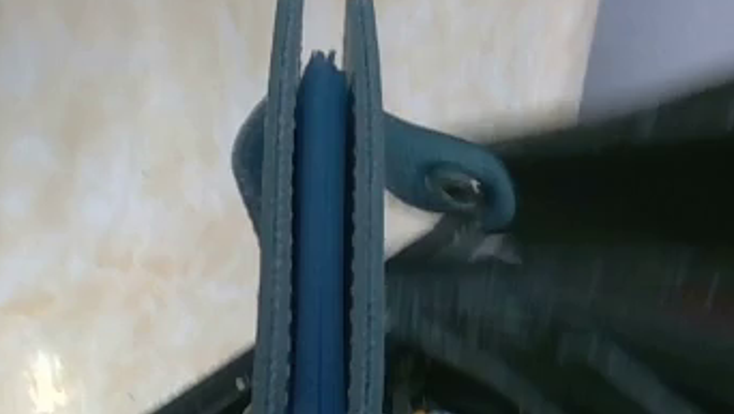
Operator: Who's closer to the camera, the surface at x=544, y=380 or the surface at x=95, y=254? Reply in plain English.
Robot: Of the surface at x=95, y=254 and the surface at x=544, y=380, the one nearer the lens is the surface at x=544, y=380.
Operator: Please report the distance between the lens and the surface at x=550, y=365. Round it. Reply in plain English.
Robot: From the viewpoint of this photo, the surface at x=550, y=365 is 15 centimetres away.
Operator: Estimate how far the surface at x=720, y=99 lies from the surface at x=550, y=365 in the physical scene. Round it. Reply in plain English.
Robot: A string stretched from the surface at x=550, y=365 to the surface at x=720, y=99 would measure 5 centimetres.
